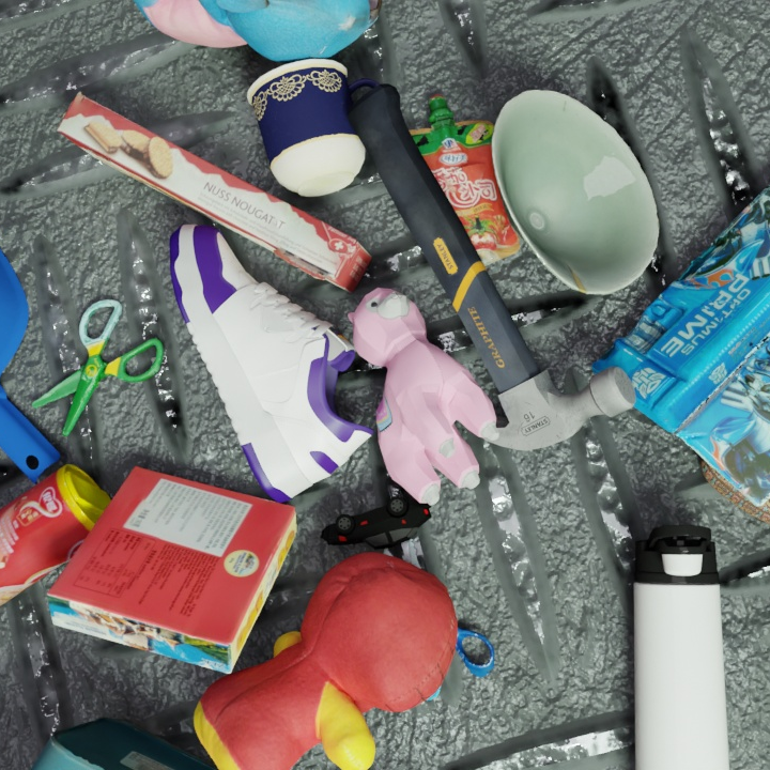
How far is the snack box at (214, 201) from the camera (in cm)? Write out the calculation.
Opposite edges: (66, 112), (364, 274)
Actual span ≈ 28.5 cm
Apparent span = sqrt((364 - 66)^2 + (274 - 112)^2) = 339 px
Focal length ≈ 980 px
Distance = focal length * actual span / apparent span = 980 * 28.5 / 339 = 82.4 cm
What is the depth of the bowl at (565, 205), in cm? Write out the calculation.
Opposite edges: (513, 97), (635, 280)
Actual span ≈ 17.8 cm
Apparent span = sqrt((635 - 513)^2 + (280 - 97)^2) = 220 px
Distance = focal length * actual span / apparent span = 980 * 17.8 / 220 = 79.3 cm
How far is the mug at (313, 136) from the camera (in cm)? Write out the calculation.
Opposite edges: (291, 62), (325, 195)
Actual span ≈ 11.5 cm
Apparent span = sqrt((325 - 291)^2 + (195 - 62)^2) = 137 px
Distance = focal length * actual span / apparent span = 980 * 11.5 / 137 = 82.3 cm
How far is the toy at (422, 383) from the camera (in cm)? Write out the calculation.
Opposite edges: (379, 287), (433, 505)
Actual span ≈ 17.6 cm
Apparent span = sqrt((433 - 379)^2 + (505 - 287)^2) = 225 px
Distance = focal length * actual span / apparent span = 980 * 17.6 / 225 = 76.7 cm
